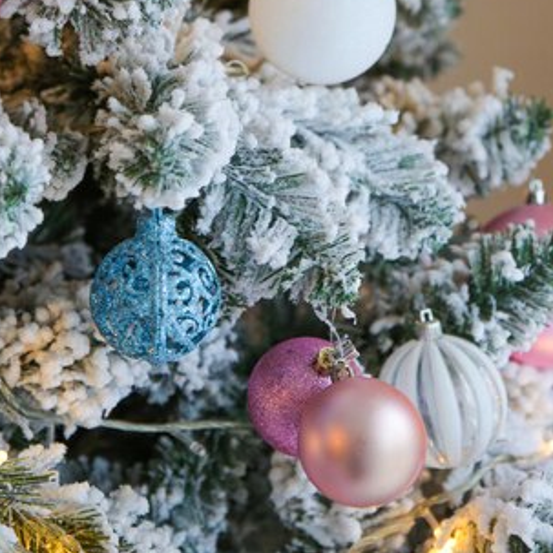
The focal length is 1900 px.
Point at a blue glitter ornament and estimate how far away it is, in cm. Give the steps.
Position in the image: (156, 292)
Endpoints: (150, 362), (161, 212)
Size in pixels = sqrt((161 - 150)^2 + (362 - 212)^2) = 150 px
True size ≈ 7.1 cm
Depth = focal length * true size / size in pixels = 1900 * 7.1 / 150 = 89.9 cm
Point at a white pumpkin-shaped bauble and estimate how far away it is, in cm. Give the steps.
Position in the image: (449, 393)
Endpoints: (422, 313), (480, 455)
Size in pixels = sqrt((480 - 422)^2 + (455 - 313)^2) = 153 px
True size ≈ 7.8 cm
Depth = focal length * true size / size in pixels = 1900 * 7.8 / 153 = 96.9 cm
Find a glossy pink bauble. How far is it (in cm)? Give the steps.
Position in the image: (362, 442)
Endpoints: (333, 384), (393, 500)
Size in pixels = sqrt((393 - 333)^2 + (500 - 384)^2) = 131 px
True size ≈ 6.2 cm
Depth = focal length * true size / size in pixels = 1900 * 6.2 / 131 = 89.9 cm
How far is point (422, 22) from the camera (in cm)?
120.2
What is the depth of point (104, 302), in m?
0.901
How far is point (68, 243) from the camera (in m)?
1.073
